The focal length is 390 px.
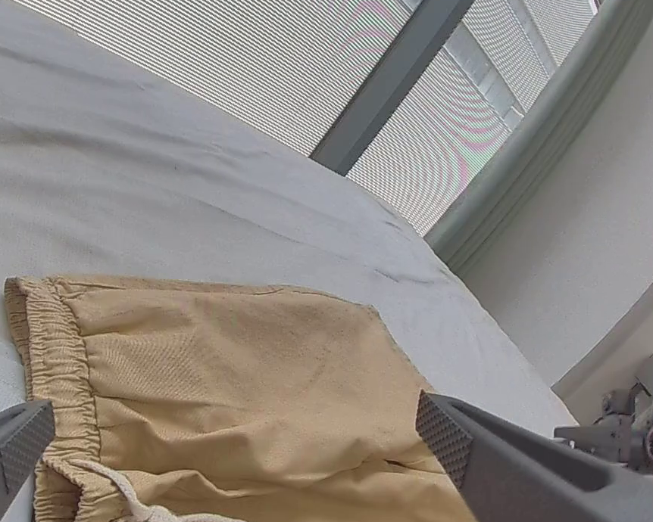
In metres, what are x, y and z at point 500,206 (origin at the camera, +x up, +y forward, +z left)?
(0.252, 1.958, -0.882)

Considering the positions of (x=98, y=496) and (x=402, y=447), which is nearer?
(x=98, y=496)

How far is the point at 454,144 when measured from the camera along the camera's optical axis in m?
1.731

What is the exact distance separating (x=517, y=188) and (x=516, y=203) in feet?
0.340

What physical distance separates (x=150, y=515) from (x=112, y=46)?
1.176 metres

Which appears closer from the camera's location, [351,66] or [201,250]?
[201,250]

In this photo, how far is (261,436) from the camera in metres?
0.220

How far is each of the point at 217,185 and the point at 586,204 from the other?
199.0 centimetres

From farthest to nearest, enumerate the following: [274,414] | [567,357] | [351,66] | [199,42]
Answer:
[567,357] > [351,66] > [199,42] > [274,414]

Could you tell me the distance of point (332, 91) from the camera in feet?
4.602

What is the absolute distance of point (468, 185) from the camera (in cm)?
190.4

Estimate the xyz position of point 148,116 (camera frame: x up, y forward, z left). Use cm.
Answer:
(24.8, 59.7, 29.9)

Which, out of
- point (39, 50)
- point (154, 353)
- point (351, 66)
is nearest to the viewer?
point (154, 353)

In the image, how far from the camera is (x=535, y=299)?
1950mm

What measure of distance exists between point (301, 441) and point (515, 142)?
1893 mm

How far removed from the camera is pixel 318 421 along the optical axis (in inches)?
10.89

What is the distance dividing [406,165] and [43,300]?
1632mm

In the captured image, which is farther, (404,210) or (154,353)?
(404,210)

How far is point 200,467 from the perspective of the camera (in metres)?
0.188

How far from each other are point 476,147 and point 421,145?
1.138 feet

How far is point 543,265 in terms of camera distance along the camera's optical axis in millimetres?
1956

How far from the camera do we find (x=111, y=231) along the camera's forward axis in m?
0.317

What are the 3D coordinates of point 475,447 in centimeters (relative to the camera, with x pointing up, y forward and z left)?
(-4.0, 8.2, -3.3)
